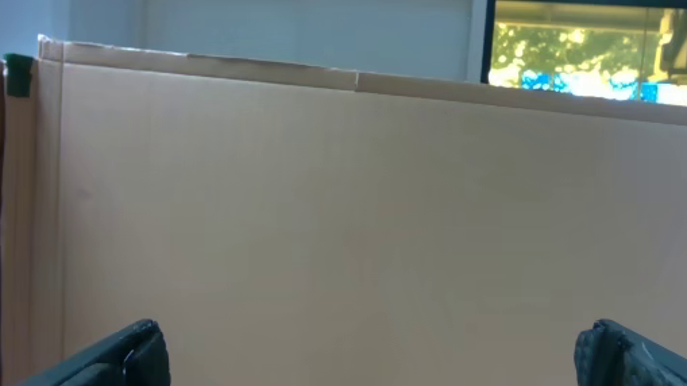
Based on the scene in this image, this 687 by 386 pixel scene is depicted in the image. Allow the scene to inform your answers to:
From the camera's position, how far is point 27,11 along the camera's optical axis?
266.6 centimetres

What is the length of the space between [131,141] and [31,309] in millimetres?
316

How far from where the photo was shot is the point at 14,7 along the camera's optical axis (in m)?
2.675

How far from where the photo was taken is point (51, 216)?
29.33 inches

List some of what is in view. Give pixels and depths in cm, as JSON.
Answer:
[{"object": "cardboard wall", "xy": [378, 213], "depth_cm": 71.1}]

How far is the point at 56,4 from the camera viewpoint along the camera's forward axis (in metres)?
2.643

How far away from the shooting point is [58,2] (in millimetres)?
2640

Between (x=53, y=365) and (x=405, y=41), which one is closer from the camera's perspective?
(x=53, y=365)

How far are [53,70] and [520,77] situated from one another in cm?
280.1

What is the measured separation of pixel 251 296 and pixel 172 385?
21.3 cm

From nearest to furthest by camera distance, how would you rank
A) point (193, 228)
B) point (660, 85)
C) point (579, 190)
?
point (579, 190) < point (193, 228) < point (660, 85)

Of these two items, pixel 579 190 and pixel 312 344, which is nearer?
pixel 579 190

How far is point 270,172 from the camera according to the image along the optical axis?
0.721 m

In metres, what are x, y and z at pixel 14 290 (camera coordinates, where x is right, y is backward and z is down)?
(-0.502, -0.710, 0.150)

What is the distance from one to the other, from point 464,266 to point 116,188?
0.584 meters

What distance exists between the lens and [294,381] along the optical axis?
755mm

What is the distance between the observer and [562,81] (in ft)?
9.403

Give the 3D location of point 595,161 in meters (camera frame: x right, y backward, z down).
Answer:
(0.402, -0.662, -0.051)
